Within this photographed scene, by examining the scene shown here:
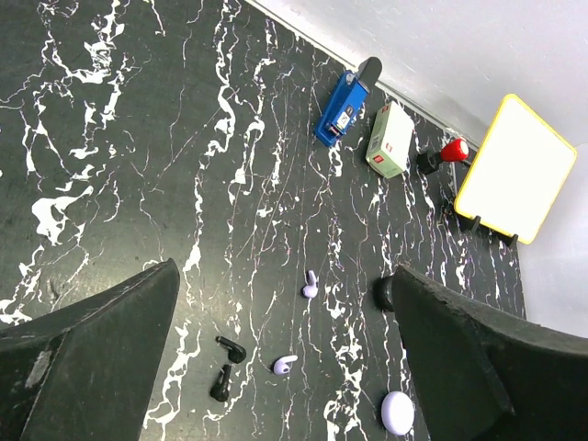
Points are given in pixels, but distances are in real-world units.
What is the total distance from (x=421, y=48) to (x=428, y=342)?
58.1cm

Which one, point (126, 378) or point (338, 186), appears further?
point (338, 186)

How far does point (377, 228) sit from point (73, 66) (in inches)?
16.23

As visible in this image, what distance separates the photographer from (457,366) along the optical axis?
9.2 centimetres

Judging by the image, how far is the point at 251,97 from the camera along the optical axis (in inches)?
17.50

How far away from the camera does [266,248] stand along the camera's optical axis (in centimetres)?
40.7

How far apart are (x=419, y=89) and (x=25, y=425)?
2.345ft

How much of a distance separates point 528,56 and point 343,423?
0.607 meters

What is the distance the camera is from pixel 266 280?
1.303 ft

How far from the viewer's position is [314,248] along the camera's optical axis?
44.8cm

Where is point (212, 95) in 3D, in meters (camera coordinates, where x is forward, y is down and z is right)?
(0.412, -0.147, -0.086)

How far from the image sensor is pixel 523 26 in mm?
513

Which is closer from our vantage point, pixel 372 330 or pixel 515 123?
pixel 372 330

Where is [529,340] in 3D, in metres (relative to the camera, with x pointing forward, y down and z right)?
(0.069, 0.023, 0.047)

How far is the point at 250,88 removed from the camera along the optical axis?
447 millimetres

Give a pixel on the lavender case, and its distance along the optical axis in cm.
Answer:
(398,412), 44.0 cm

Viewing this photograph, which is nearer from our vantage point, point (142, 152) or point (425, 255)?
point (142, 152)

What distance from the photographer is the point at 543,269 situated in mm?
762
